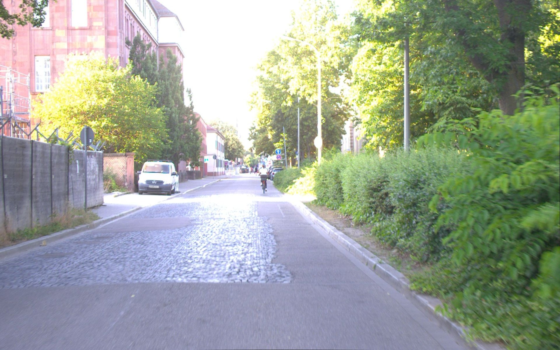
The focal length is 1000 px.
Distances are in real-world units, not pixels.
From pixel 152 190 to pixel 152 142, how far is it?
4189 mm

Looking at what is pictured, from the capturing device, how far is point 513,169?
9.64 meters

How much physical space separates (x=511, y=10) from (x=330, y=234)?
7.52m

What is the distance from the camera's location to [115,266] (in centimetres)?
1689

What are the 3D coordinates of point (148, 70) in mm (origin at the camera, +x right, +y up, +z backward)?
(-9619, 7447, -74448)

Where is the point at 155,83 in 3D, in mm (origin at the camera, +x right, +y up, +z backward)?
(-9072, 6450, -73713)

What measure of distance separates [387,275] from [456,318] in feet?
14.8

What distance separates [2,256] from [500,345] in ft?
42.0

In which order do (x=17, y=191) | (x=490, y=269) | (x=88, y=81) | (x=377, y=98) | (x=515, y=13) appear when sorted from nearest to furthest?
(x=490, y=269) → (x=17, y=191) → (x=515, y=13) → (x=377, y=98) → (x=88, y=81)

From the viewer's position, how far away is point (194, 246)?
69.1 ft

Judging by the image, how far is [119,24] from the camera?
70.6 m

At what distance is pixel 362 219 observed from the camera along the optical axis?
84.9ft

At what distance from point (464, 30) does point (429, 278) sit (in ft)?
37.3

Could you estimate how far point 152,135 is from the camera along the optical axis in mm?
59463

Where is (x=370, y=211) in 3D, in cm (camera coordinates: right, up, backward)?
(234, -102, -2528)

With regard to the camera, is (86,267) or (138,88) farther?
(138,88)

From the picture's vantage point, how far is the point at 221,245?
21366 millimetres

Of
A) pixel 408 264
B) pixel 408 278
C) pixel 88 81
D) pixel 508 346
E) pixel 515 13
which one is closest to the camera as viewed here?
pixel 508 346

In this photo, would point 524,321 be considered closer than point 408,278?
Yes

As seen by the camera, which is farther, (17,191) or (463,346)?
(17,191)

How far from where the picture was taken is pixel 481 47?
2420 centimetres

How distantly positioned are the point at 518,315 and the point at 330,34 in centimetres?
6236

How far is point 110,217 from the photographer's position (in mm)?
34646
